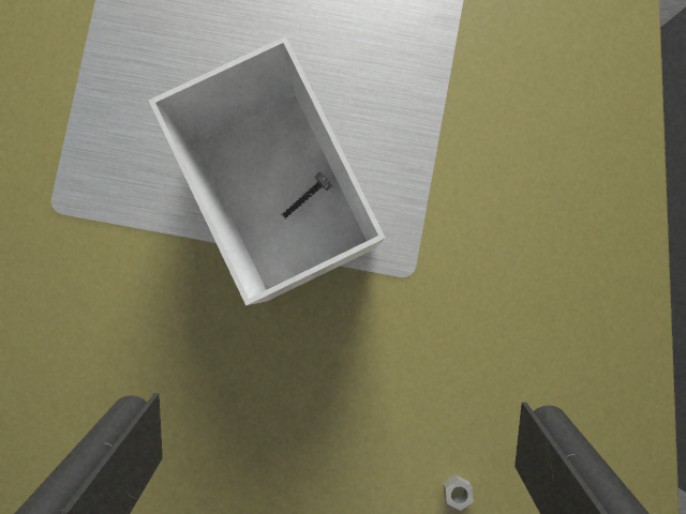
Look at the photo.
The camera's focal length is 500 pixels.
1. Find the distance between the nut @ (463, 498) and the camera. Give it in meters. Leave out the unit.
0.371
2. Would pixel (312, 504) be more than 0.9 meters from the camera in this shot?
No
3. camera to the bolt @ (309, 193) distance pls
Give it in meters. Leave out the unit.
0.375
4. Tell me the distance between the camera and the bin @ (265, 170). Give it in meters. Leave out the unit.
0.385
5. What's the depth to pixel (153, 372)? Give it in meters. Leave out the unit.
0.380
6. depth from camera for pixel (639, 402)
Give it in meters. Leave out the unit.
0.381
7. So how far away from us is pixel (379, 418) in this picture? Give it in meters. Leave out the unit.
0.379
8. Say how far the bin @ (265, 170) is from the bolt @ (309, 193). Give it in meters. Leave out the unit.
0.040
